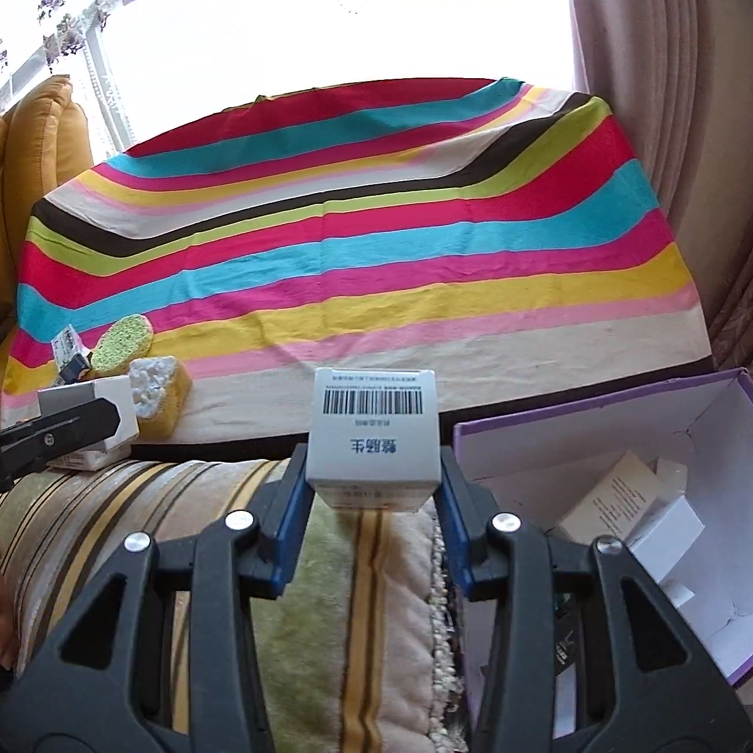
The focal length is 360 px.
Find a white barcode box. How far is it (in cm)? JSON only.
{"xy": [374, 438], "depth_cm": 10.1}
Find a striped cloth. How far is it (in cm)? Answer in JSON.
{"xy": [477, 231], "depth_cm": 36.0}
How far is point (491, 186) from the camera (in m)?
0.425
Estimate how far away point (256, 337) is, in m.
0.290
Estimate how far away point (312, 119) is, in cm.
53.7
